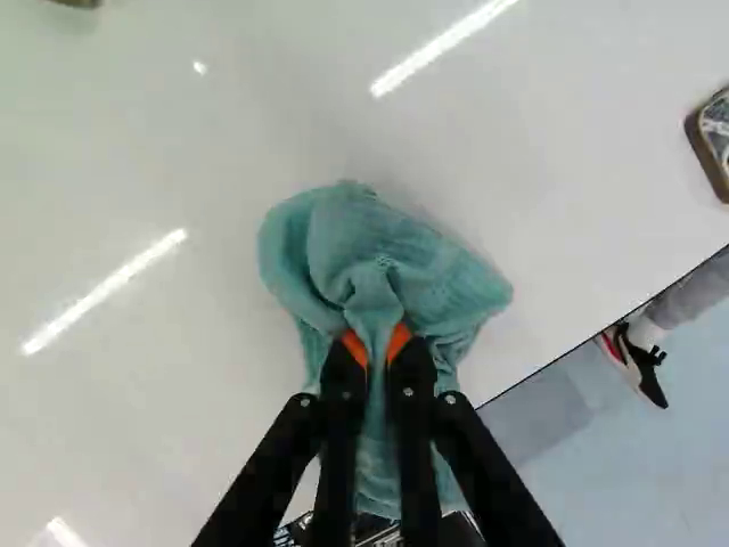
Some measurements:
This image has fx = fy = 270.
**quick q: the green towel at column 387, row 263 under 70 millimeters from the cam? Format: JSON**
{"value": false}

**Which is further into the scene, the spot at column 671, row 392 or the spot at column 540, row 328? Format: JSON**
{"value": "spot at column 671, row 392"}

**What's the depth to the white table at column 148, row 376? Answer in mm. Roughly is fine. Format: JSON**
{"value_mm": 221}

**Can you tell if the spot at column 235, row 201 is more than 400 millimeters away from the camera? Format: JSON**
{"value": false}

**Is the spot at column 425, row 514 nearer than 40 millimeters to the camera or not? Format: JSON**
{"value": false}

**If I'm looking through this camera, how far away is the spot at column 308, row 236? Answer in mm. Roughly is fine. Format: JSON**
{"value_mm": 181}

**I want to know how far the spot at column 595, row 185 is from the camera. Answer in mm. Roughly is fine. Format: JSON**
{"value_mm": 197}

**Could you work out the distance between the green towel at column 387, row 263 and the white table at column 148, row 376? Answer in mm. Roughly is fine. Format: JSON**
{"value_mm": 218}

